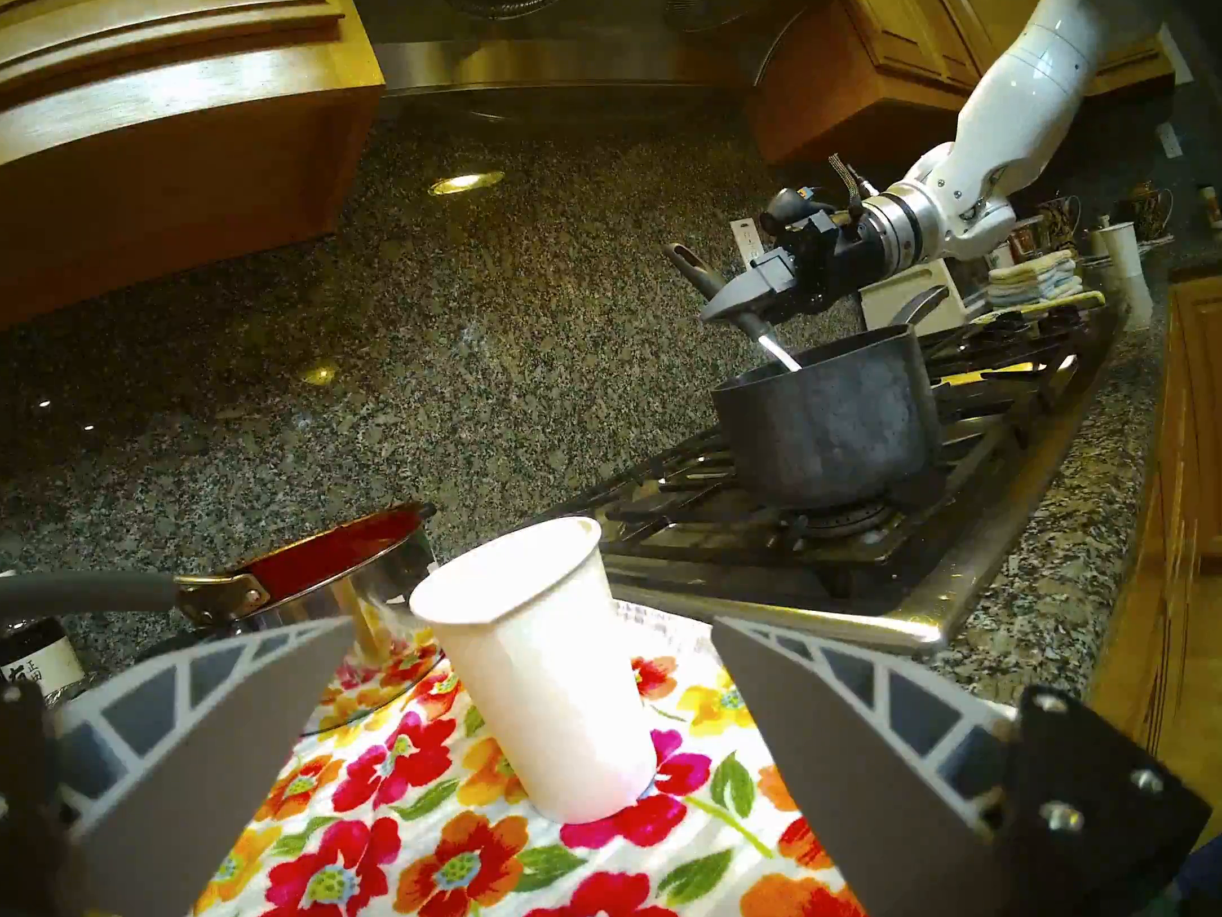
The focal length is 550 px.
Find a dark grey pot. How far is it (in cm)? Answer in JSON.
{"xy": [827, 424], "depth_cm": 33.0}
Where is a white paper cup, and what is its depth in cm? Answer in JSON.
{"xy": [537, 666], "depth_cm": 19.0}
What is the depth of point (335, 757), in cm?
33.5
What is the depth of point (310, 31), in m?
0.386
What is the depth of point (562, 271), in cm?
81.6
